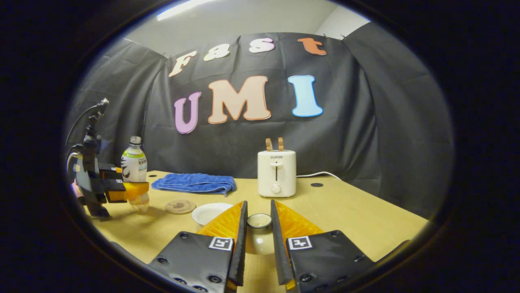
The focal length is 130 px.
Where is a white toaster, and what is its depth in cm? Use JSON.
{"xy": [277, 161], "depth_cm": 40.1}
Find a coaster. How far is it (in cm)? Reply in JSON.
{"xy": [179, 206], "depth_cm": 28.0}
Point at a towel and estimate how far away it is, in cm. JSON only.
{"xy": [196, 183], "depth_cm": 45.5}
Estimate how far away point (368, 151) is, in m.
0.539
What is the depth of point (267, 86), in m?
0.713
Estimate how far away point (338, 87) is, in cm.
59.2
